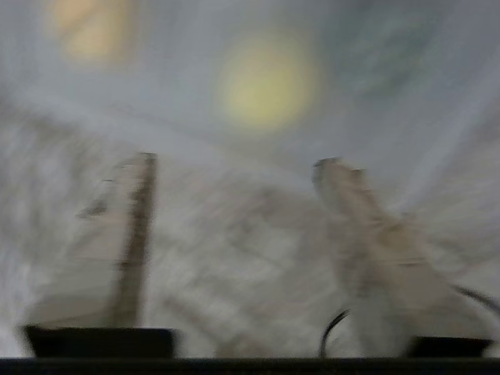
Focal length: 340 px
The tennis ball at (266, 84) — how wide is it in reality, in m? 0.073m
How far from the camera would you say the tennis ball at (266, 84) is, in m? 0.259m
